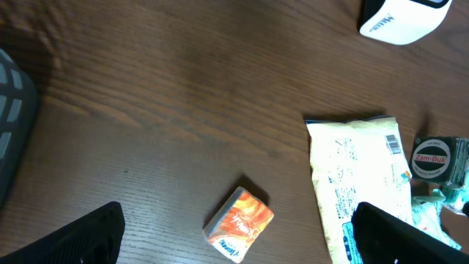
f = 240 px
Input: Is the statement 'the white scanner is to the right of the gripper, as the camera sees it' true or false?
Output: true
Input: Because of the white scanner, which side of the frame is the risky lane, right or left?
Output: right
